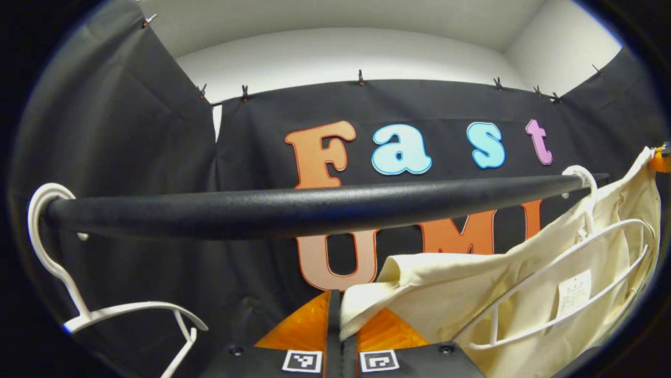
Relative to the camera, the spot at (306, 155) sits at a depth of 822 mm.
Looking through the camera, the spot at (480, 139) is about 749 mm away.
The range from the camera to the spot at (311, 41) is 1117 mm.
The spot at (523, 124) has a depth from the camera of 709 mm.
